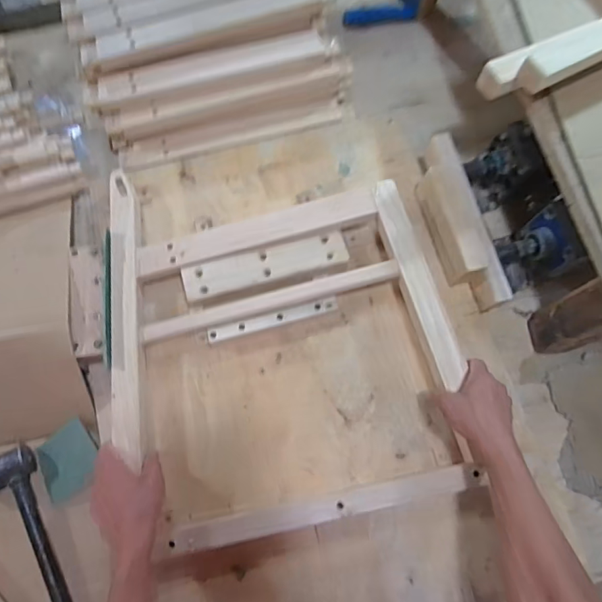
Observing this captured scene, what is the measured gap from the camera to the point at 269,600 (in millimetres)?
579

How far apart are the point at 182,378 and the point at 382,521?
0.348 m

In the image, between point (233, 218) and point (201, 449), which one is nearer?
point (201, 449)

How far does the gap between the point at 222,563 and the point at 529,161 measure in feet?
2.437

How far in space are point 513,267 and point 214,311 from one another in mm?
512

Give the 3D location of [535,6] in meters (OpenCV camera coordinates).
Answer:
(0.344, -0.436, 0.734)

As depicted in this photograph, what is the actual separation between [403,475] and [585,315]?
327mm

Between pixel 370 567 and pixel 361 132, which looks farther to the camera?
pixel 361 132

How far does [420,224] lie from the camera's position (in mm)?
780

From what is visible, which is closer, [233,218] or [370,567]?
[370,567]

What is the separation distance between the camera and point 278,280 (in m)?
0.694

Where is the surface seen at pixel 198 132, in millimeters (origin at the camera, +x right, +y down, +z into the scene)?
(-184, -296, 807)

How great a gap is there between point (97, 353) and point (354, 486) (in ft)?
1.344

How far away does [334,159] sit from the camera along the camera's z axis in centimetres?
82.0

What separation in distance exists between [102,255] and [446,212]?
52.6 cm

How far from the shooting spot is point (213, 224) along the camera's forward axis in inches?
29.71

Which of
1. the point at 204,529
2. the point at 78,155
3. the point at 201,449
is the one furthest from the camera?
the point at 78,155

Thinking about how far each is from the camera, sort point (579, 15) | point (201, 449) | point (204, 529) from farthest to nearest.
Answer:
1. point (579, 15)
2. point (201, 449)
3. point (204, 529)

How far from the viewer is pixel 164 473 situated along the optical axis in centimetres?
62.4

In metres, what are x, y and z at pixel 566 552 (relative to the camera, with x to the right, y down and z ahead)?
(0.263, 0.254, 0.470)

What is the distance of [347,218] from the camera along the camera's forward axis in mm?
729

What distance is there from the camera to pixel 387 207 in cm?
71.8

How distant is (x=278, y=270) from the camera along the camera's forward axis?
0.699 metres
